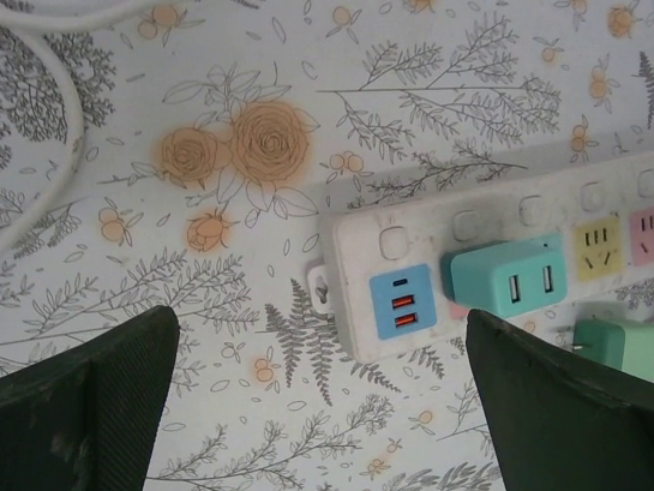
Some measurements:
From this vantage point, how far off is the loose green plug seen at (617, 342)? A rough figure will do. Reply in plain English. The loose green plug seen at (617, 342) is at a depth of 12 inches.
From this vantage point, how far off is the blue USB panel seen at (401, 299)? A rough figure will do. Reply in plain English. The blue USB panel seen at (401, 299) is at a depth of 10 inches.
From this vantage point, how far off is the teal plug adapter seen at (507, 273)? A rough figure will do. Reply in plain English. The teal plug adapter seen at (507, 273) is at a depth of 8 inches.
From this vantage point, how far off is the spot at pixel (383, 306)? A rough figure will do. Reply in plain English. The spot at pixel (383, 306) is at a depth of 9 inches.
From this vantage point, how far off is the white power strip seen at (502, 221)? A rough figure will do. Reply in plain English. The white power strip seen at (502, 221) is at a depth of 10 inches.
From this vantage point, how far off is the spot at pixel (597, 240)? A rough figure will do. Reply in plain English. The spot at pixel (597, 240) is at a depth of 11 inches.
